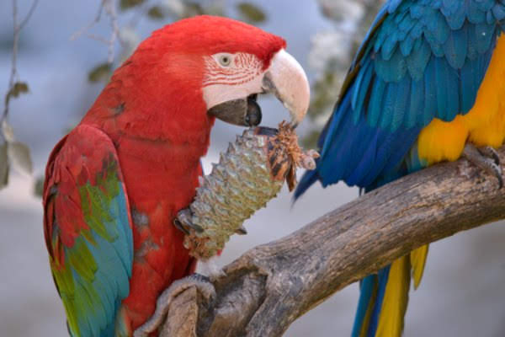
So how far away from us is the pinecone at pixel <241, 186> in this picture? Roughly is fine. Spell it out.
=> thirty-one inches
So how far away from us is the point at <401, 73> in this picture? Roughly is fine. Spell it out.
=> thirty-seven inches
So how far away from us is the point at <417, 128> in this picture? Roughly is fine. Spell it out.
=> thirty-seven inches
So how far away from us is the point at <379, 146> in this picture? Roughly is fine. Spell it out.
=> thirty-eight inches
